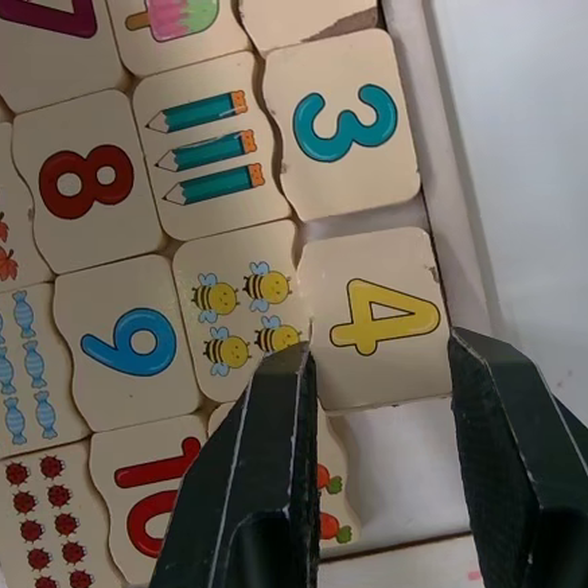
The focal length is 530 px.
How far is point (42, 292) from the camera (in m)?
0.115
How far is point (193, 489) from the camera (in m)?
0.065
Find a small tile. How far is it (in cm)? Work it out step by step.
Location: (117, 315)
Edge pixels: (106, 265), (142, 423)
Apparent size = √((142 - 106)² + (423 - 265)²) = 162 px
Real size ≈ 3.5 cm
Depth = focal length · real size / apparent size = 530 · 3.5 / 162 = 11.5 cm
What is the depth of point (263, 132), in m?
0.109
